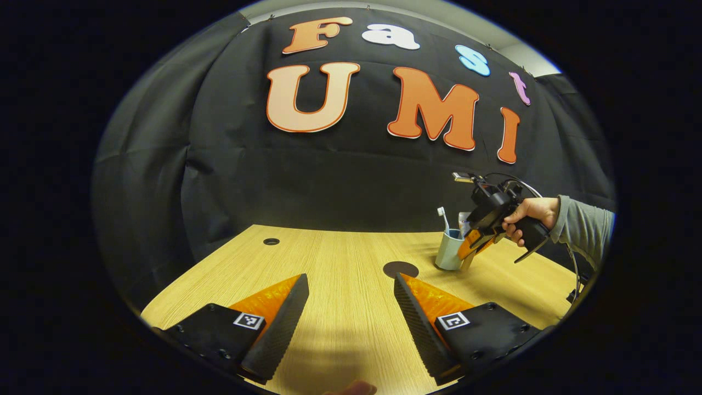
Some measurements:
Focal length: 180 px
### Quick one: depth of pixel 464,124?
about 530 mm

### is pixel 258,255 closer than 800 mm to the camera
yep

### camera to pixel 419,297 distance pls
about 98 mm

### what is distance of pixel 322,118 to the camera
about 508 mm

